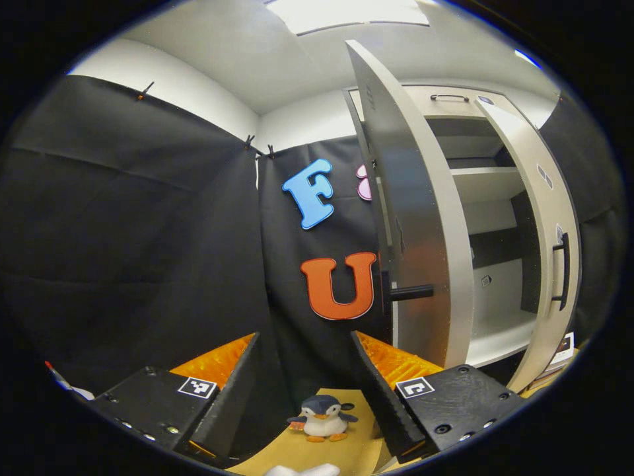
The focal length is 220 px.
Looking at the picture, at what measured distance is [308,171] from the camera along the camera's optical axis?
105.7cm

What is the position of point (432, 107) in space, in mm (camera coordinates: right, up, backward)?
(276, 347, -347)

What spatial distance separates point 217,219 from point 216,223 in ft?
0.067

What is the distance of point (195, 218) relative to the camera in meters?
0.688

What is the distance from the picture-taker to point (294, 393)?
88.1 cm

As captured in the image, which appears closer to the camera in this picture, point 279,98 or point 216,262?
point 216,262

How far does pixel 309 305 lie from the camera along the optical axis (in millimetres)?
940

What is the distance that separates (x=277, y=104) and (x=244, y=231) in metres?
1.662

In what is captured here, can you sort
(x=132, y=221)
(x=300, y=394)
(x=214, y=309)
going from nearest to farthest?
(x=132, y=221)
(x=214, y=309)
(x=300, y=394)

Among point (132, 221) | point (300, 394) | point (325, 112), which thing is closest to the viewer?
point (132, 221)

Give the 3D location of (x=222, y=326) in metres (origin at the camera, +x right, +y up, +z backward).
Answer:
(-0.355, -0.382, -0.682)

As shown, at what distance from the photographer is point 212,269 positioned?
28.27 inches

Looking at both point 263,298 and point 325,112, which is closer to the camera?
point 263,298

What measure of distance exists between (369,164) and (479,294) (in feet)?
1.778

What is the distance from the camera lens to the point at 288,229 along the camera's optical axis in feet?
3.374

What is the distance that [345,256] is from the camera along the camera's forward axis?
95.1 centimetres

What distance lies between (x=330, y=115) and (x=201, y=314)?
1774mm

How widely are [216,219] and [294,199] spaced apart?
429mm

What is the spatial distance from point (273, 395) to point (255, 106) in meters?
2.570

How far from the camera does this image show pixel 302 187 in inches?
41.61

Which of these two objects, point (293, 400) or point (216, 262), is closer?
point (216, 262)

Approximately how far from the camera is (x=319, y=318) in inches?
36.35

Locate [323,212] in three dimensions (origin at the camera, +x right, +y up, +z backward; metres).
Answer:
(0.031, 0.139, -1.011)
